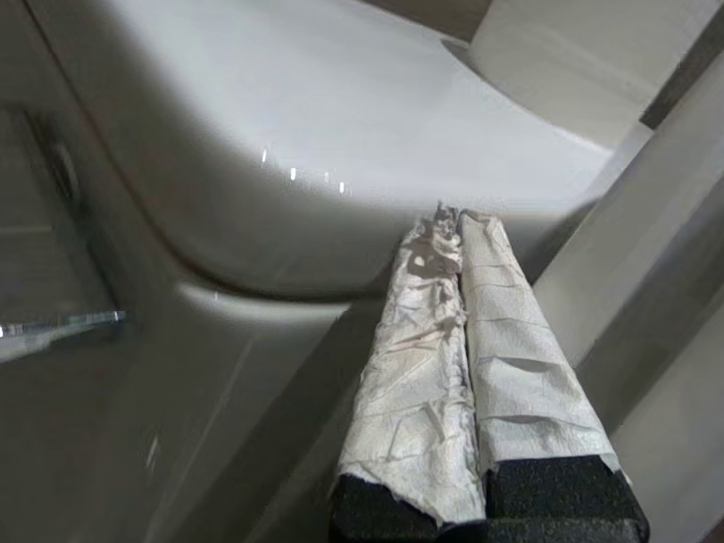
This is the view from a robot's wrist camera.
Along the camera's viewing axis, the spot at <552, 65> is twenty-seven centimetres out.
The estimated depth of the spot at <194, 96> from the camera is thirteen centimetres.
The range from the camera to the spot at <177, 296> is fourteen centimetres.
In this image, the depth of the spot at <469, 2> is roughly fifty-one centimetres.
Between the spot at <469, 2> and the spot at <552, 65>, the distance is twenty-seven centimetres.
